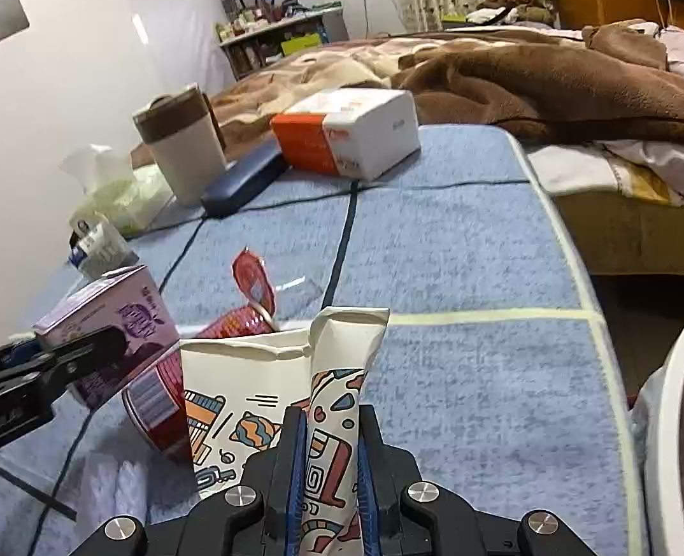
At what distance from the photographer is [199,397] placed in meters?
0.126

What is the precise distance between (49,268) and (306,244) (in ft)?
4.479

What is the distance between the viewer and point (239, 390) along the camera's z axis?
5.09 inches

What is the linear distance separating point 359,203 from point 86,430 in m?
0.280

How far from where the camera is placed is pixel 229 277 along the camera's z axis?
0.302 metres

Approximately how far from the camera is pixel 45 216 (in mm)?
1149

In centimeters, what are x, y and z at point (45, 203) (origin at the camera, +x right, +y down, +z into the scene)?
(-109.4, -31.6, 114.6)

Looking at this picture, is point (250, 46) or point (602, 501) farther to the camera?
point (250, 46)

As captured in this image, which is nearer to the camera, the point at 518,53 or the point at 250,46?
the point at 518,53

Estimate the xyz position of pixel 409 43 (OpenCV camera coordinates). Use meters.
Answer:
(0.263, -0.893, 1.284)

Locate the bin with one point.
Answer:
(676, 384)

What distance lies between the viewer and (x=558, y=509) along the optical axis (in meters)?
0.122

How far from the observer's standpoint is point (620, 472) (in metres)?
0.122

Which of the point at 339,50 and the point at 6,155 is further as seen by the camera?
the point at 339,50

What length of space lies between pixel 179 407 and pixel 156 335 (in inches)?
1.75

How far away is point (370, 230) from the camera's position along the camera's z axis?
30.0 cm

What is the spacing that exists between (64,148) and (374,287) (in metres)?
1.558

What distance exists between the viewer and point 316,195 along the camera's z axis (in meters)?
0.367
